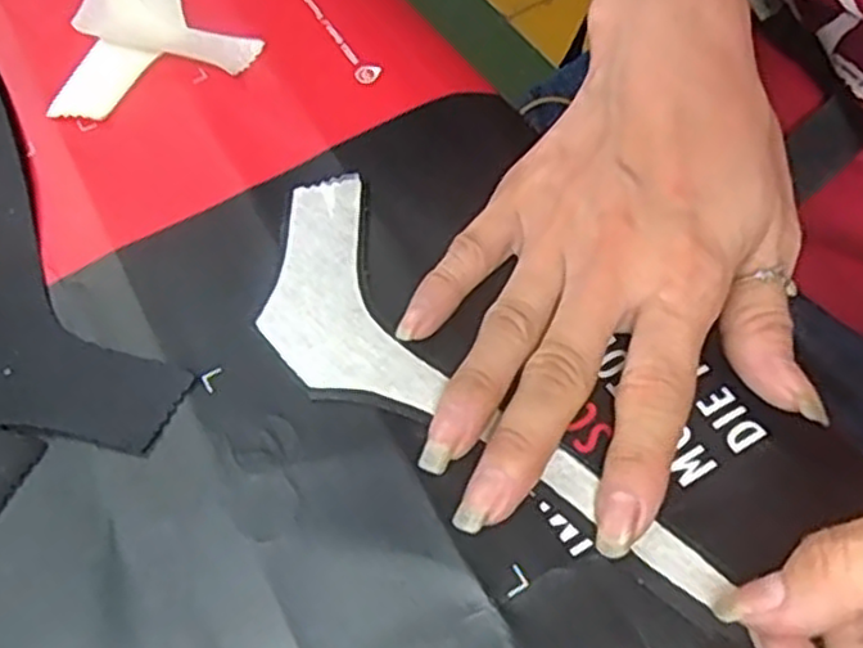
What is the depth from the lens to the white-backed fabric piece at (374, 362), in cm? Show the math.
Edges: (319, 184), (710, 607)
Physical span across the line of sight ≈ 17.3 cm
Span in pixels = √((710 - 319)² + (607 - 184)²) = 576 px
Focal length ≈ 840 px
Depth = focal length × physical span / span in pixels = 840 × 17.3 / 576 = 25.2 cm
